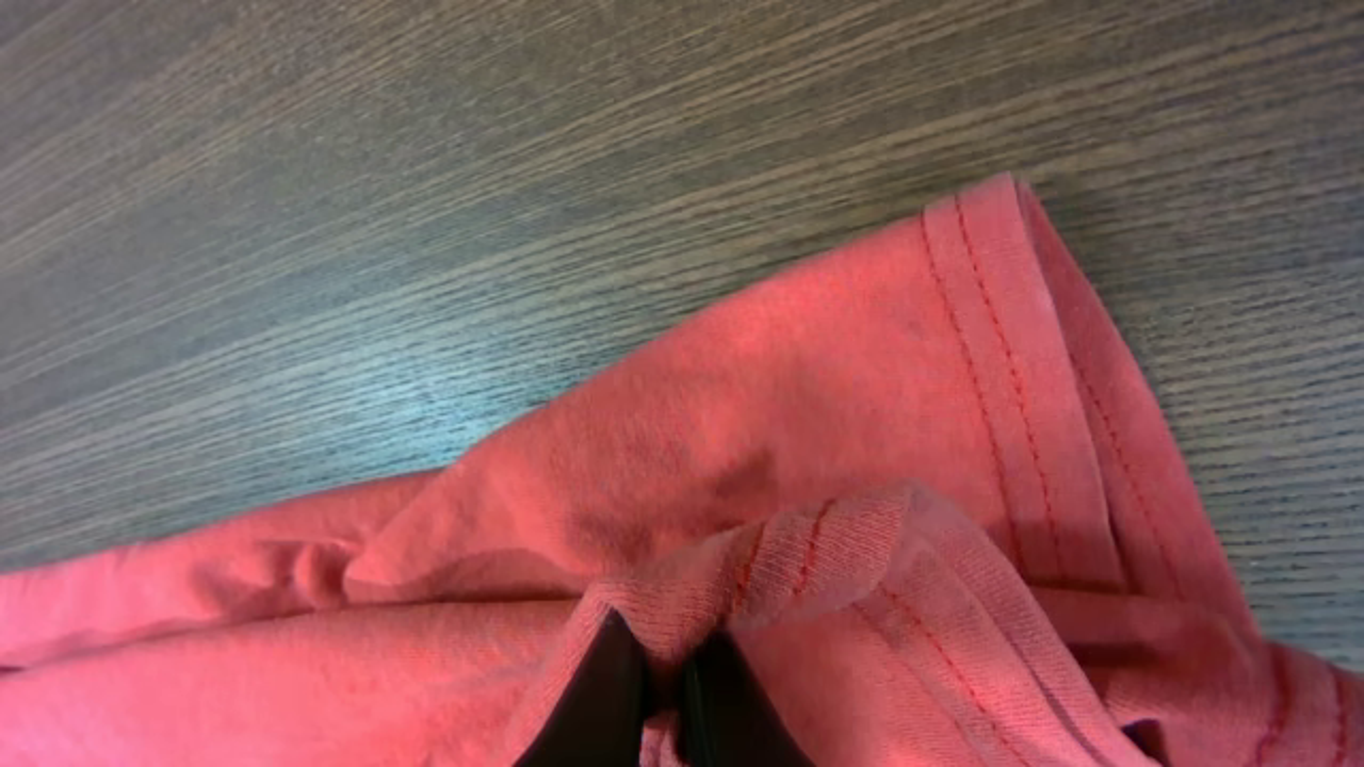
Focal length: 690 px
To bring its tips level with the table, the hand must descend 5 cm.
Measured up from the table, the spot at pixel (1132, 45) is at 0 cm.
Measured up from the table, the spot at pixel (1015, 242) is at 2 cm.
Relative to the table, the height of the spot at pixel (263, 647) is 2 cm.
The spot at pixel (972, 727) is 2 cm above the table.
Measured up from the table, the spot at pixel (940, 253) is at 2 cm.
